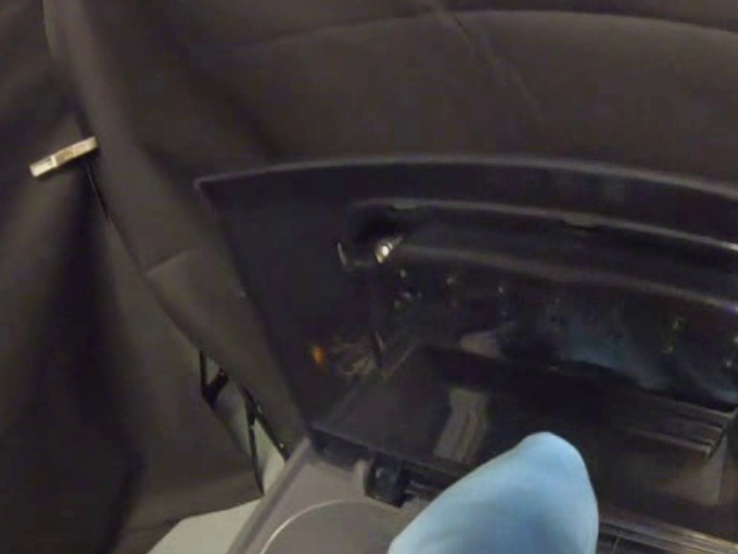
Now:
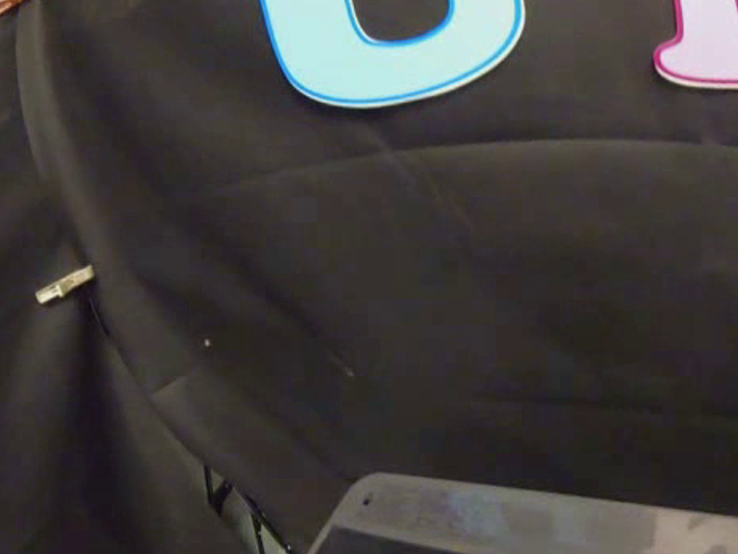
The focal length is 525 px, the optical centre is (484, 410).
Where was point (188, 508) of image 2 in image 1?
[178, 399]
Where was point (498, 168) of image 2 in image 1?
[575, 39]
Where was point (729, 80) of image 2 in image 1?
out of view
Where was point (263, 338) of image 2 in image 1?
[274, 216]
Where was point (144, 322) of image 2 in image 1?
[146, 194]
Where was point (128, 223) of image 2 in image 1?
[141, 90]
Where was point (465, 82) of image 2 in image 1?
out of view
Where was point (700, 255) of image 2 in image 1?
out of view
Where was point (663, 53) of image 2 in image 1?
out of view
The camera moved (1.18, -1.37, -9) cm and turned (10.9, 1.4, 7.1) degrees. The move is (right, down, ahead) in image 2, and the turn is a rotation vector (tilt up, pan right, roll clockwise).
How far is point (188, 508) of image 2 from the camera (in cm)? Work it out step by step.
In image 1: (178, 399)
Lens distortion: too large to triangulate
Depth ≈ 102.6 cm
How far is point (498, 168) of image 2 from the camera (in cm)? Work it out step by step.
In image 1: (575, 39)
Lens distortion: too large to triangulate
Depth ≈ 48.6 cm
